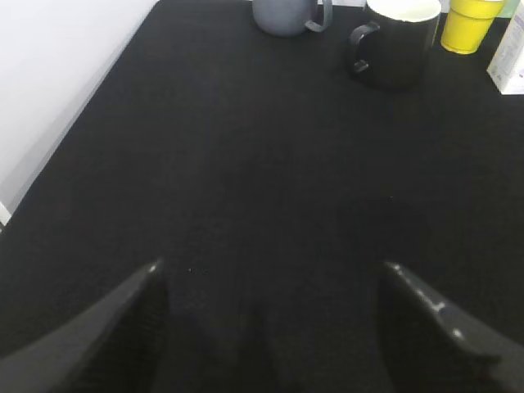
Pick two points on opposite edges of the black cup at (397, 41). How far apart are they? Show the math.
Actual size ≈ 9.4 cm
Opposite edges: (351, 32), (430, 48)
Apparent size = √((430 - 351)² + (48 - 32)²) = 81 px
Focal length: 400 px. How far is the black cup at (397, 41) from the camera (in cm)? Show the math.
Depth = focal length · actual size / apparent size = 400 · 9.4 / 81 = 46.4 cm
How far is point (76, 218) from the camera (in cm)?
34.8
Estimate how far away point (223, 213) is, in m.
0.352
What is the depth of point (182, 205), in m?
0.357
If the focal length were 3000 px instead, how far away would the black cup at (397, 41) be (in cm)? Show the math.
Depth = focal length · actual size / apparent size = 3000 · 9.4 / 81 = 348.1 cm
